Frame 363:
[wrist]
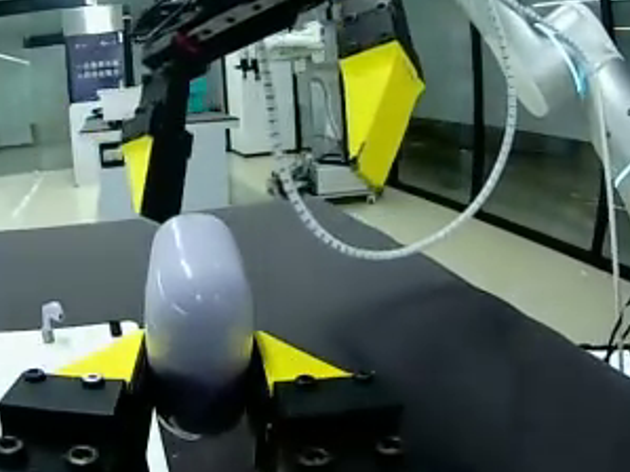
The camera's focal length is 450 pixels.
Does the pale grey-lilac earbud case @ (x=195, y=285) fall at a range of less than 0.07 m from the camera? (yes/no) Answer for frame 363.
No.

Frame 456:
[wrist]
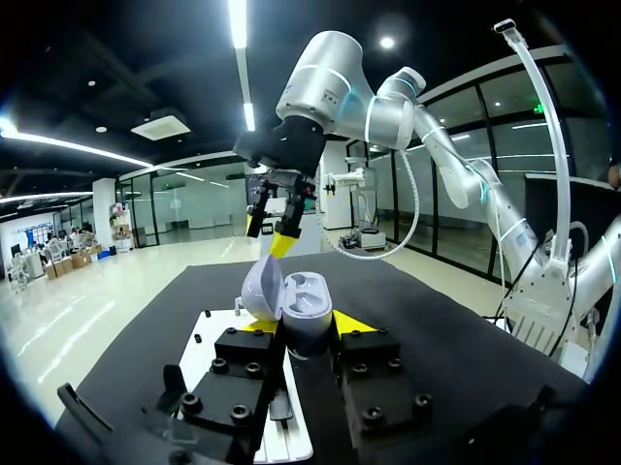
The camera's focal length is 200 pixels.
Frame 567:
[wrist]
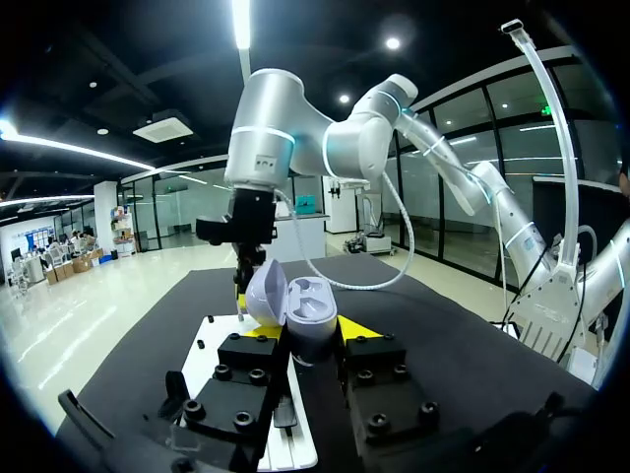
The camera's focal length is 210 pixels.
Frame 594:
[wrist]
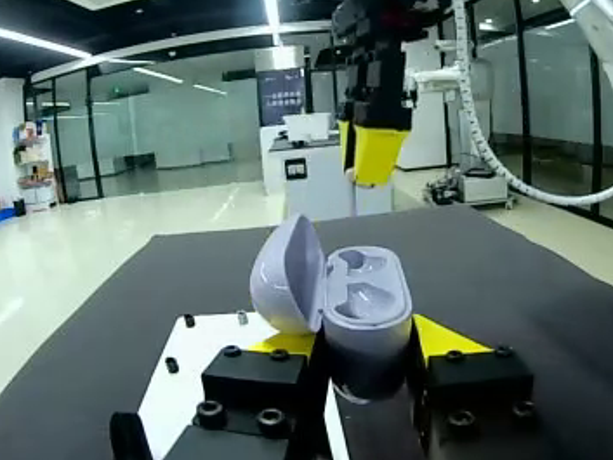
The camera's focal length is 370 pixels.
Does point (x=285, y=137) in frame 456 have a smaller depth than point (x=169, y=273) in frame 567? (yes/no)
Yes.

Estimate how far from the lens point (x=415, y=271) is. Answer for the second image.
2.20 m.

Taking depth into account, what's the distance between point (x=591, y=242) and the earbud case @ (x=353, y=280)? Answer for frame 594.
2.57 m.

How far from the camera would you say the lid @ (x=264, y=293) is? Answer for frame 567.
0.09 m.

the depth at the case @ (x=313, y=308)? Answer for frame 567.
0.10 m.

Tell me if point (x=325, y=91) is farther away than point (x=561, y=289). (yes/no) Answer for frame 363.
Yes.

